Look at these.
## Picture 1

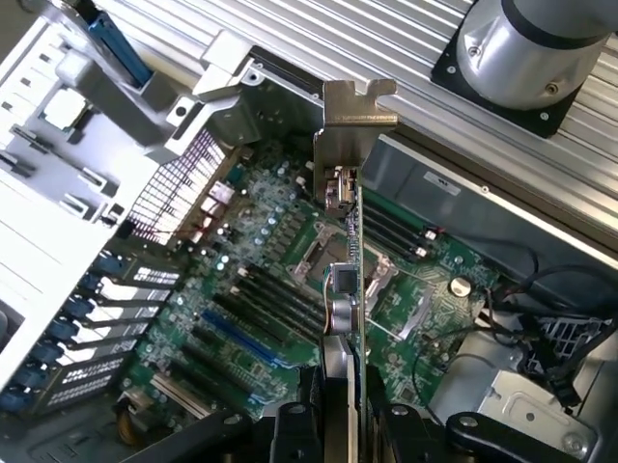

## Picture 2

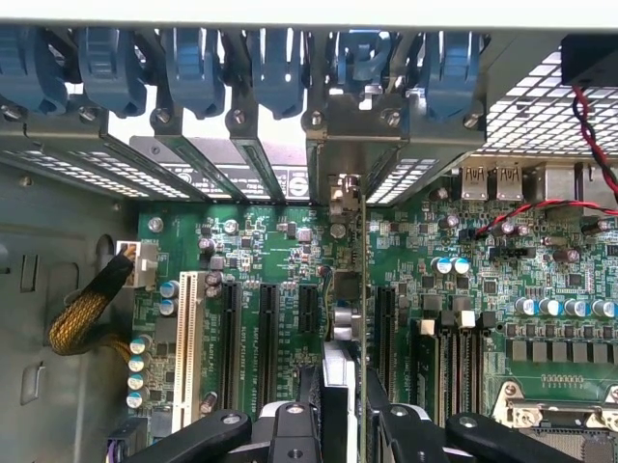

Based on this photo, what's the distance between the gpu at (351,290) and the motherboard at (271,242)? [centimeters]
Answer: 5.3 cm.
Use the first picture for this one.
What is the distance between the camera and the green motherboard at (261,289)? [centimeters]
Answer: 40.3 cm.
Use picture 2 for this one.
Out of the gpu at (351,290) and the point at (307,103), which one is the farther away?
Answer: The gpu at (351,290).
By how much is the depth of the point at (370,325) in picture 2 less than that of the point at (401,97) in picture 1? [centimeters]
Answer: 25.7 cm.
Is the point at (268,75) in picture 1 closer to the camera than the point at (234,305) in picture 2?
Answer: No.
